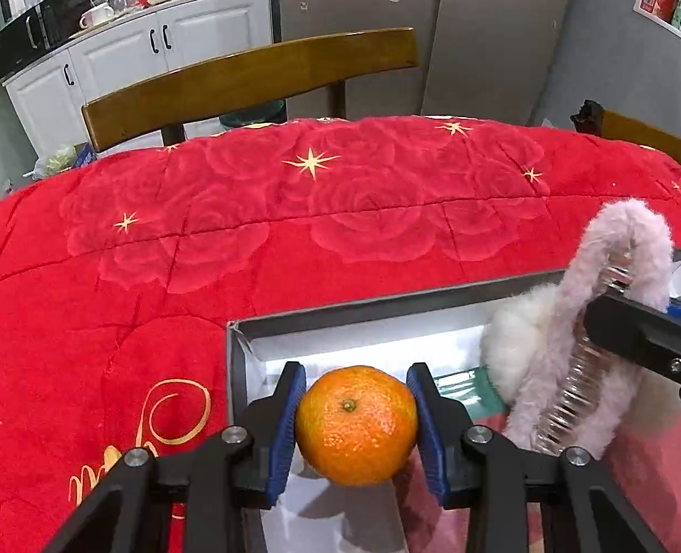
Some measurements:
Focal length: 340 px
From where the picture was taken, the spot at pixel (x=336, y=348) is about 137 mm away.
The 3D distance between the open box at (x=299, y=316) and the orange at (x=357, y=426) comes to 44 mm.
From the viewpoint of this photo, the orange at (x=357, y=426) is 86 mm away.
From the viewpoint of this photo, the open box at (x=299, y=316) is 116 mm away.
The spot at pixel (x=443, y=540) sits 96 mm from the camera.
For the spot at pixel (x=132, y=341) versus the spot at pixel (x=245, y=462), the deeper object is the spot at pixel (x=132, y=341).
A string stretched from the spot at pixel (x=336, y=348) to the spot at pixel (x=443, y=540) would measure 92 mm.
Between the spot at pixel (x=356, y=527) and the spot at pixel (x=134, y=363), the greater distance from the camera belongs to the spot at pixel (x=134, y=363).
